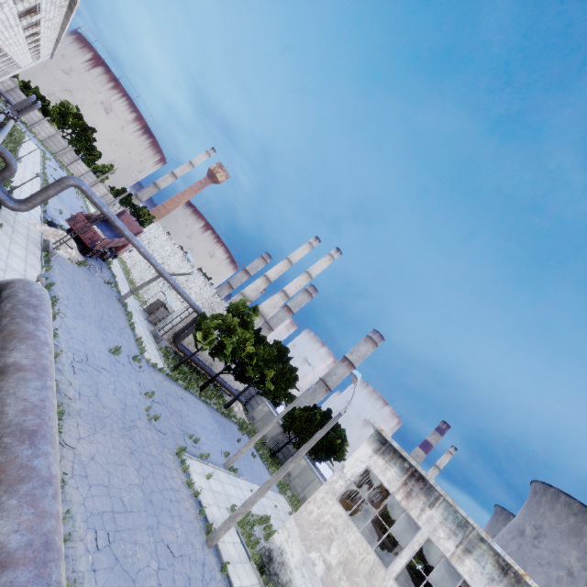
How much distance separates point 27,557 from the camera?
1.89m

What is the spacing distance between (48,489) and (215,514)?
17.6 metres

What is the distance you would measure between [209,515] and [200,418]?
1027 centimetres

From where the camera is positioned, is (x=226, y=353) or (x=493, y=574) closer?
(x=493, y=574)

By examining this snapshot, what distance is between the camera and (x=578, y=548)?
67.8 meters

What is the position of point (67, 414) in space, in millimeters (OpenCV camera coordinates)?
(-9015, 4809, 11703)

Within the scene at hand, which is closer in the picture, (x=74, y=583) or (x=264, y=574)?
(x=74, y=583)

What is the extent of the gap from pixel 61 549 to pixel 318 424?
39.4 meters

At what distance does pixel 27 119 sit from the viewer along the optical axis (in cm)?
5906

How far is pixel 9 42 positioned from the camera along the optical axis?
1764 centimetres

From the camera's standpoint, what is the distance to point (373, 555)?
1483cm

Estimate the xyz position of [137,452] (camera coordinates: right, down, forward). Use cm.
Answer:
(-740, 753, 1389)

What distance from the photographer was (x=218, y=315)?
28219 millimetres

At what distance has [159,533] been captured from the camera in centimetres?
1143

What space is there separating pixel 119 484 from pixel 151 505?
1.78 m

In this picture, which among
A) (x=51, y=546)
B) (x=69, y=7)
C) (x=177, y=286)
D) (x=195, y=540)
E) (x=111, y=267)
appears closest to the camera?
(x=51, y=546)

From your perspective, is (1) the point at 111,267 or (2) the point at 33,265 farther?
(1) the point at 111,267

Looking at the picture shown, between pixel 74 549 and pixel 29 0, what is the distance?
19190 mm

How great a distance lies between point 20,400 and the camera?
278 cm

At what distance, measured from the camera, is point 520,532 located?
75125 millimetres

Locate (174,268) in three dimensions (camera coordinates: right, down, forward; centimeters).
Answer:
(-1610, -342, 3978)

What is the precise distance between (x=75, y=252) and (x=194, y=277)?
1302 cm

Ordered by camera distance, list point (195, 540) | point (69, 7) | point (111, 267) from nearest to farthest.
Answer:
point (195, 540)
point (69, 7)
point (111, 267)
